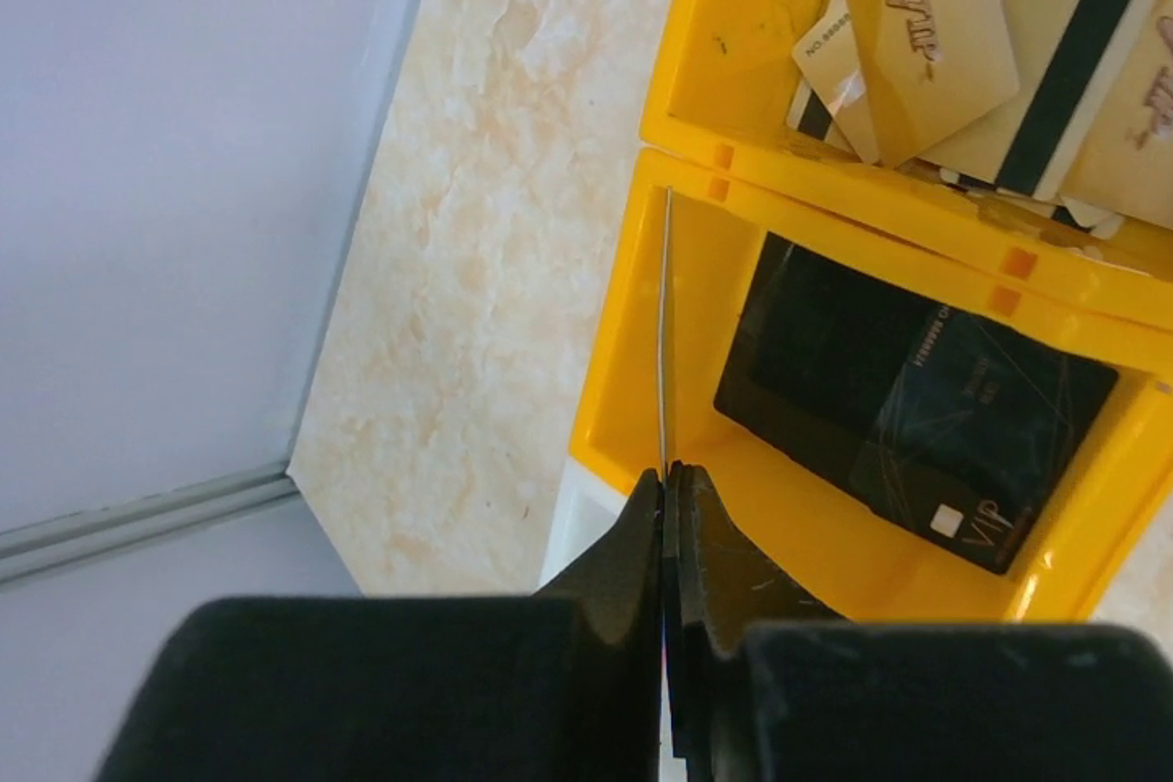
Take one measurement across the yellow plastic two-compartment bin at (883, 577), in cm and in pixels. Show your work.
Real size ~ 17.9 cm
Edge pixels: (599, 331), (1147, 519)
Size in pixels = sqrt((1147 - 599)**2 + (519 - 331)**2) = 579 px
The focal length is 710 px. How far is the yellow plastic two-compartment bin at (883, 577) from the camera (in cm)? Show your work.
Depth = focal length * real size / size in pixels = 710 * 17.9 / 579 = 21.9 cm
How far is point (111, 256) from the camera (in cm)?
42.2
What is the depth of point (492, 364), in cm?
42.3
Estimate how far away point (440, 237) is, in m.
0.429
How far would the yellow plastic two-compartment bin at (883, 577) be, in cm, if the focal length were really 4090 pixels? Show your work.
Depth = focal length * real size / size in pixels = 4090 * 17.9 / 579 = 126.4 cm
